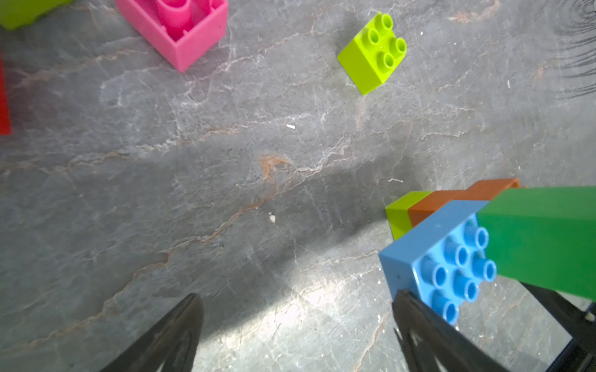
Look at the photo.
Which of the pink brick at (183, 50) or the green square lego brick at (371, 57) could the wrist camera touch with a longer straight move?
the green square lego brick
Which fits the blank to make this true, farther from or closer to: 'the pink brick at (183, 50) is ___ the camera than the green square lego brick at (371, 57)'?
closer to
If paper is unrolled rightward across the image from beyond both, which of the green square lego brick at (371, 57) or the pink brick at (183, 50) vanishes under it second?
the green square lego brick
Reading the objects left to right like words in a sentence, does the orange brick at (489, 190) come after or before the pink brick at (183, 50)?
after
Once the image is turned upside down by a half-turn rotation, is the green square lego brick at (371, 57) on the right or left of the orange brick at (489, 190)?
right
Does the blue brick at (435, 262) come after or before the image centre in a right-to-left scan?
before
